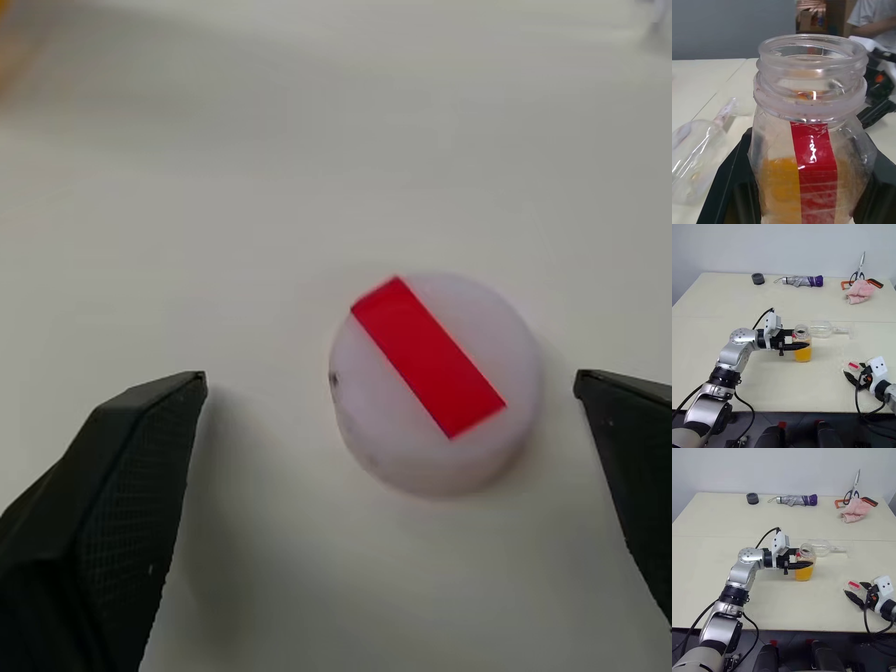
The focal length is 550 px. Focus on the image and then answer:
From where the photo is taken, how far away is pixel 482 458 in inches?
3.52

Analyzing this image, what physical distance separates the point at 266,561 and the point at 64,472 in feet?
0.142

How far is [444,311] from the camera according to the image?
9.9 centimetres

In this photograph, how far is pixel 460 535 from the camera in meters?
0.092

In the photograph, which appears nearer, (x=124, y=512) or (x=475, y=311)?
(x=124, y=512)

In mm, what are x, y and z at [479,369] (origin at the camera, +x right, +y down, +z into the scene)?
(24, 6, 94)

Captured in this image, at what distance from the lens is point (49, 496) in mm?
61

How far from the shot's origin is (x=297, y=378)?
4.45 inches

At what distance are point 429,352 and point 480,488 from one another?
1.01 inches

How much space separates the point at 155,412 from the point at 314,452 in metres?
0.036

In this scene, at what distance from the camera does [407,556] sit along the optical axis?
0.302 ft

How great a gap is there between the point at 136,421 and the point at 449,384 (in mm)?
50

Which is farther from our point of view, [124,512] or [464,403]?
[464,403]

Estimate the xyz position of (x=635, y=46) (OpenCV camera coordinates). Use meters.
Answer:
(0.097, -0.094, 0.176)

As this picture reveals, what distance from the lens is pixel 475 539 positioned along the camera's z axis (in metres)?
0.091

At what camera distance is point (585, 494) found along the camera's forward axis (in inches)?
3.64

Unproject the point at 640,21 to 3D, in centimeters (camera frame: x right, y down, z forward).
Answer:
(10.2, -10.6, 18.3)

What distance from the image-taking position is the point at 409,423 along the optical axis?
0.091 meters

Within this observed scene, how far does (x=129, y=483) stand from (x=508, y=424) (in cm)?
5.9

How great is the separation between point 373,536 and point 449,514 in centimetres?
1.4
